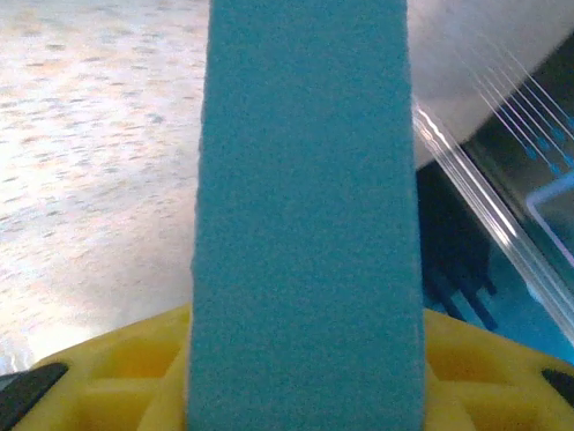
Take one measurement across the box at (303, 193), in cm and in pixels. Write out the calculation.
Actual size ≈ 2.9 cm
Edges: (198, 193), (416, 193)
Size in the image = 416 − 198 = 218 px
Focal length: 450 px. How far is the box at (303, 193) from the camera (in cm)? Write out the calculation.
Distance = focal length × actual size ÷ size in the image = 450 × 2.9 ÷ 218 = 6.0 cm
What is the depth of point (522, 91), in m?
0.636
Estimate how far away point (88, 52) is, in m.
0.140
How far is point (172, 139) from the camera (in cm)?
21.7
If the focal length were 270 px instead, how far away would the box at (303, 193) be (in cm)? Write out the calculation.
Distance = focal length × actual size ÷ size in the image = 270 × 2.9 ÷ 218 = 3.6 cm
